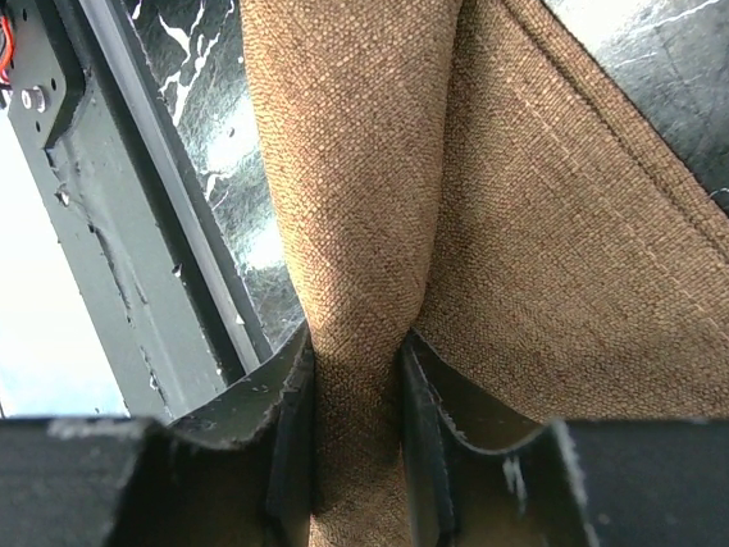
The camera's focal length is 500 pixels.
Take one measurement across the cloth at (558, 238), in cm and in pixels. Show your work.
Actual size ≈ 8.8 cm
Opposite edges: (291, 273), (724, 217)
Size in the image = sqrt((724 - 291)^2 + (273 - 217)^2) = 437 px
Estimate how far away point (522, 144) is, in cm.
11.3
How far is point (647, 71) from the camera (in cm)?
9.6
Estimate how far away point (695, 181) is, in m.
0.10
